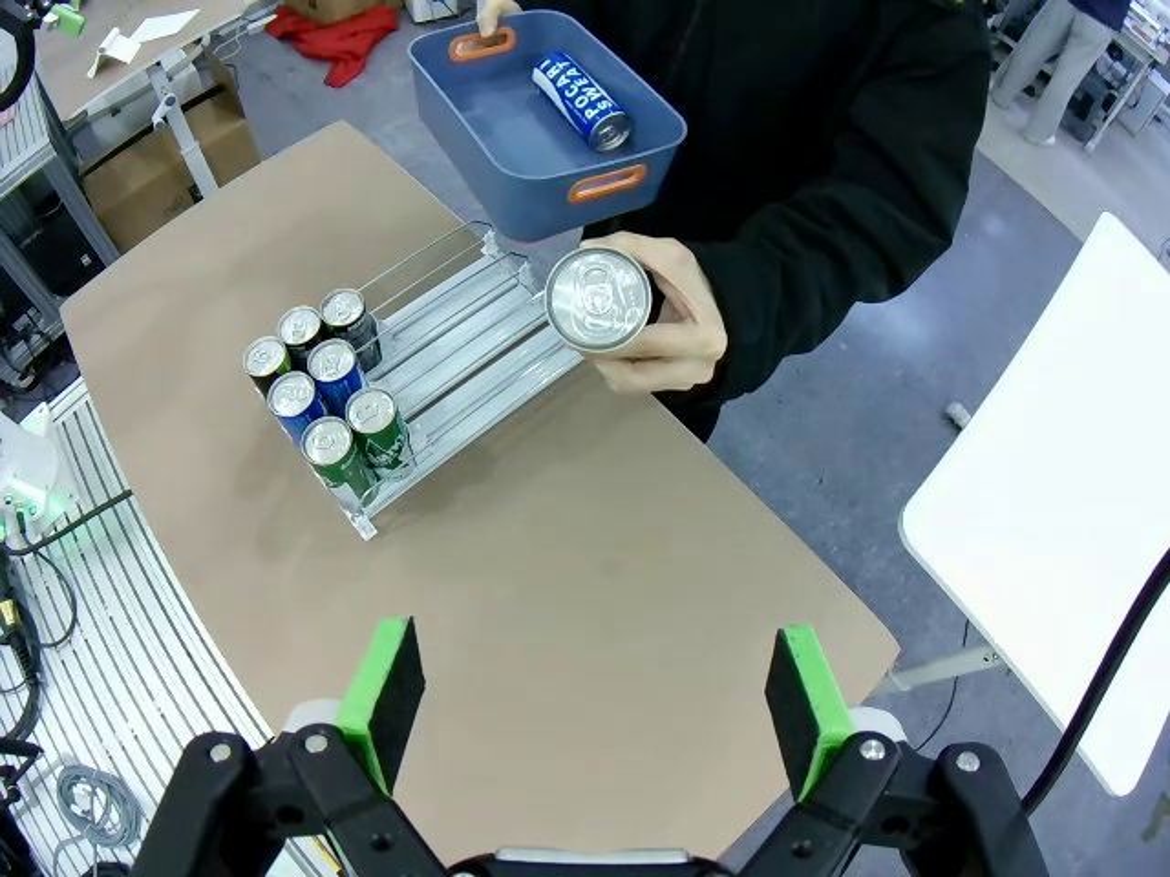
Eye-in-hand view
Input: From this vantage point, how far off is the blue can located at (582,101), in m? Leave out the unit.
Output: 0.613
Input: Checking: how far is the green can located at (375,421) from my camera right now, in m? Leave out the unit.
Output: 0.618
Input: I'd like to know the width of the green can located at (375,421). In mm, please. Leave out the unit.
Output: 52
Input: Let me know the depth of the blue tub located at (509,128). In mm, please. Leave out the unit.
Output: 650
